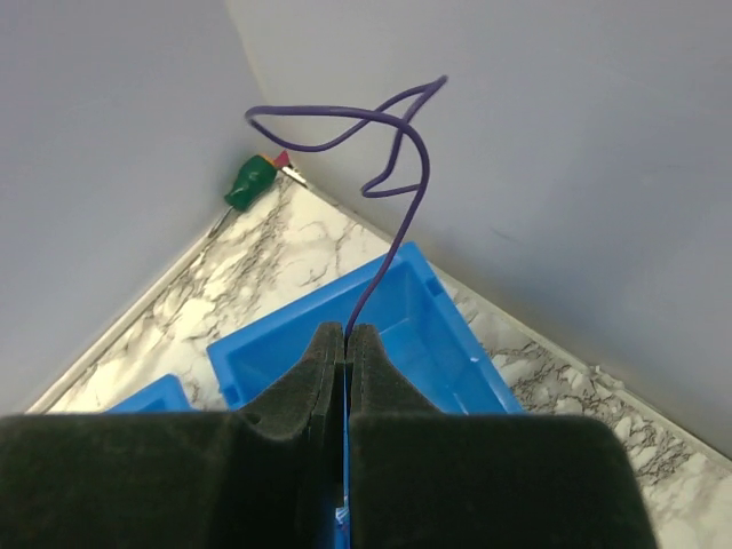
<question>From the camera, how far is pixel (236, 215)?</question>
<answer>The depth is 18.0 in.</answer>
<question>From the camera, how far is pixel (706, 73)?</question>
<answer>The depth is 6.5 in.</answer>
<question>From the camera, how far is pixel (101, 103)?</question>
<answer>The depth is 12.0 in.</answer>
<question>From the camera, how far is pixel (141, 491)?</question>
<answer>The depth is 1.2 in.</answer>
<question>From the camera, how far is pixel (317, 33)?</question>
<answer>The depth is 11.6 in.</answer>
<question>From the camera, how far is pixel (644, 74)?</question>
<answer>The depth is 7.0 in.</answer>
